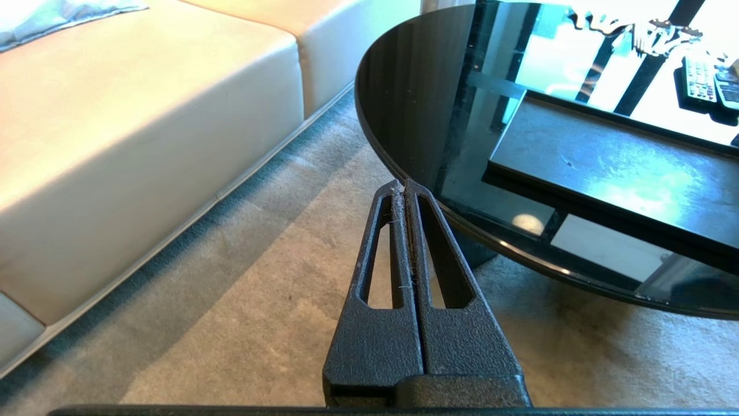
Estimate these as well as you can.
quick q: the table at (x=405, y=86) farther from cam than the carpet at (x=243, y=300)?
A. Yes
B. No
B
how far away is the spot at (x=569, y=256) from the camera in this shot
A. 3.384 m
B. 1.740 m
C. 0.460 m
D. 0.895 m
C
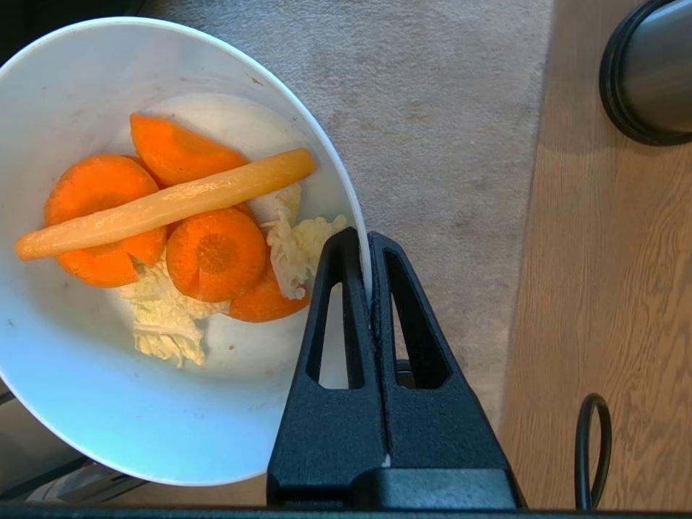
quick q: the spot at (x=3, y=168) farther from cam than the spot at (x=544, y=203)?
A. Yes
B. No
B
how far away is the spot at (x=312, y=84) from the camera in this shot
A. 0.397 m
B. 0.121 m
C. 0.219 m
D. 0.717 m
D
